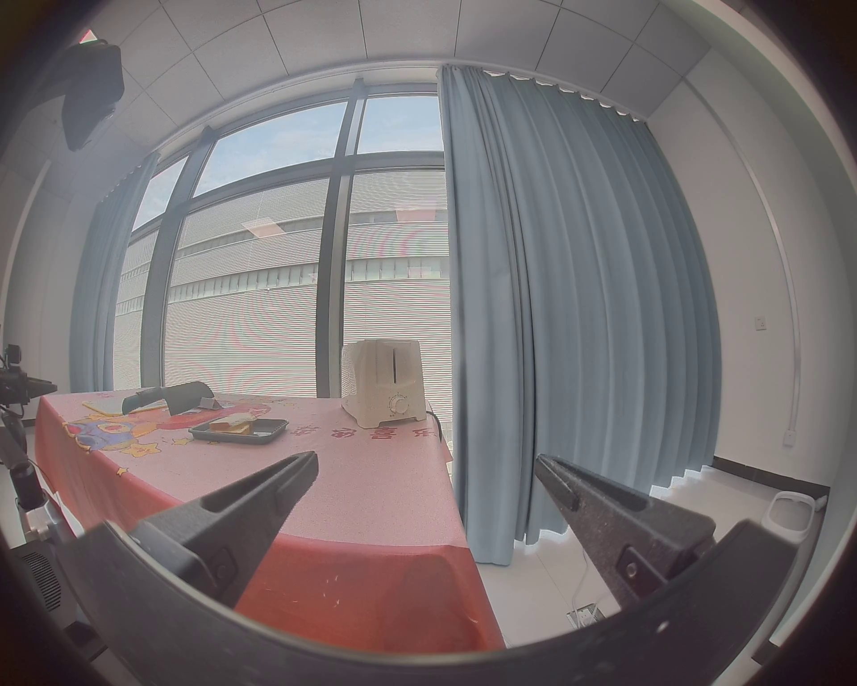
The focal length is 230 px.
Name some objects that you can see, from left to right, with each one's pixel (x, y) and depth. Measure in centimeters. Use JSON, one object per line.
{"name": "black tray", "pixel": [265, 431], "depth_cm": 34.4}
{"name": "white toaster", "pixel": [382, 380], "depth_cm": 42.0}

